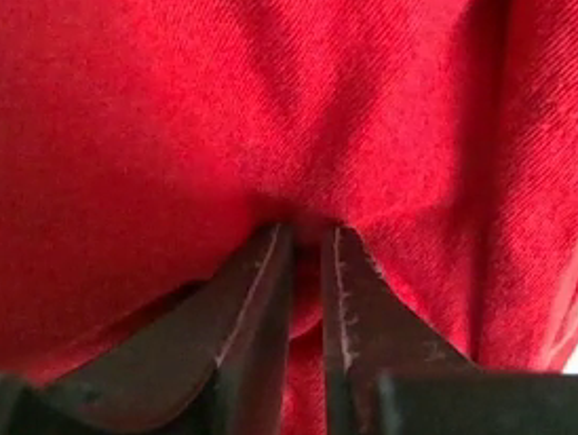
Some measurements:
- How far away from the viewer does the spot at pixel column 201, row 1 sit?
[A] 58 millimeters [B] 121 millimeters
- [B] 121 millimeters
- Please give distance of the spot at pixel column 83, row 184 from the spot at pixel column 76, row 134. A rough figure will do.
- 9 millimeters.
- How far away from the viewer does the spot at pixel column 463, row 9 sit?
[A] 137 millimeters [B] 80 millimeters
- [A] 137 millimeters
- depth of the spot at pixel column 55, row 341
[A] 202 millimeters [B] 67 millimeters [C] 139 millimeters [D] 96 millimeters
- [C] 139 millimeters
